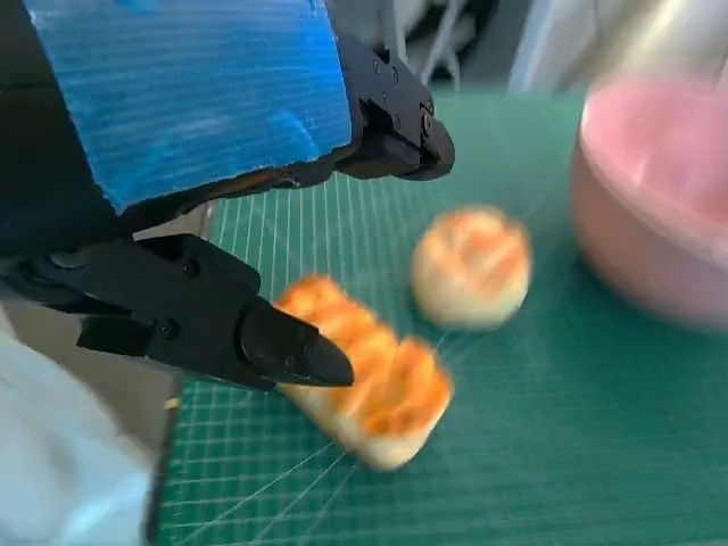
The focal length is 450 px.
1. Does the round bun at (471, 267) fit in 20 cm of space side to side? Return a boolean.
True
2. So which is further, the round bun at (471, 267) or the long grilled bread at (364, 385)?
The round bun.
